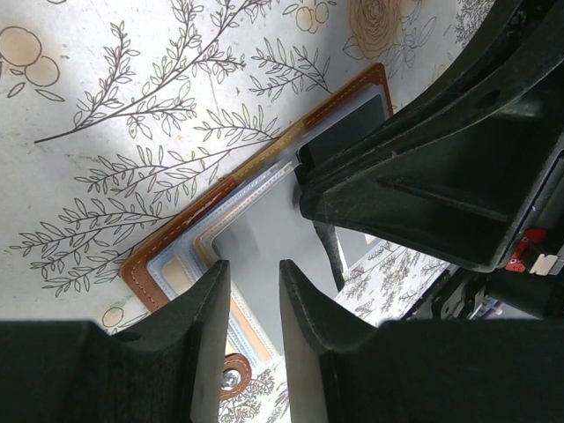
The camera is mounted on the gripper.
[request] Where along the depth axis is pixel [561, 274], counting from the camera?
[reply] 34.4 cm
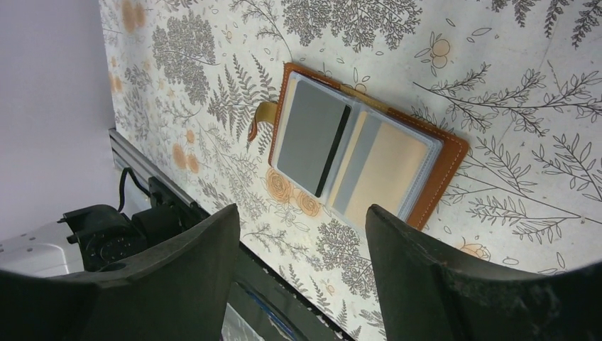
[request] Where along the depth axis is pixel [515, 305], counting from the camera?
[reply] 4.7 cm
